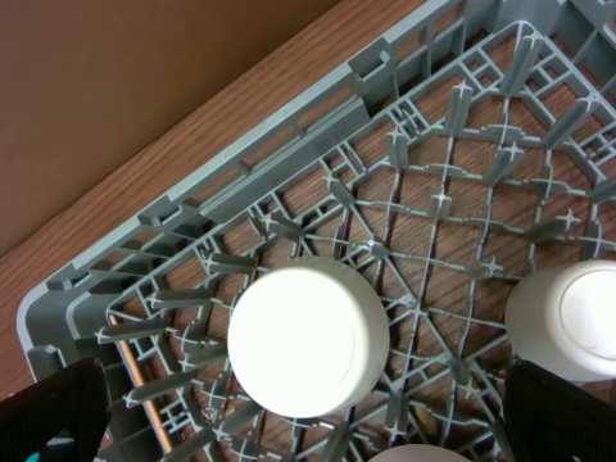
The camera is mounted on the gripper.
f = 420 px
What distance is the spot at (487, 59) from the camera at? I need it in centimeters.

34.4 cm

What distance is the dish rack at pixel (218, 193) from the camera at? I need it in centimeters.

34.1 cm

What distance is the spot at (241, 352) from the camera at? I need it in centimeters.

28.1 cm

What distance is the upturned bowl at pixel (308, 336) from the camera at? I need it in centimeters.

27.2 cm

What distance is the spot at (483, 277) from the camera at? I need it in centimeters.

32.4 cm

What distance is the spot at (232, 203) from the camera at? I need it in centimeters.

36.4 cm

